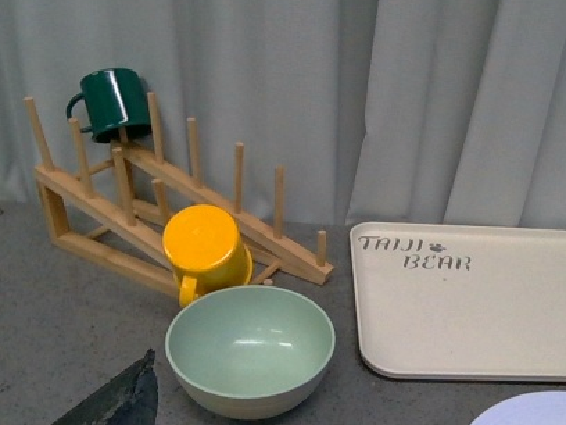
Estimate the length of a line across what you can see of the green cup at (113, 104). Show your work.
Physical size ≈ 9.8 cm
Endpoints: (65, 110), (146, 101)
Size in the image = √((146 − 65)² + (110 − 101)²) = 81 px
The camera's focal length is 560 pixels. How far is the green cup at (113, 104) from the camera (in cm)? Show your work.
Depth = focal length × physical size / size in the image = 560 × 9.8 / 81 = 67.8 cm
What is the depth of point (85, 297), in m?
0.57
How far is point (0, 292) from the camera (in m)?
0.57
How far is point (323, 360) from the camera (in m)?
0.45
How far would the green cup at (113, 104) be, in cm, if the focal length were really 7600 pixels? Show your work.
Depth = focal length × physical size / size in the image = 7600 × 9.8 / 81 = 919.5 cm
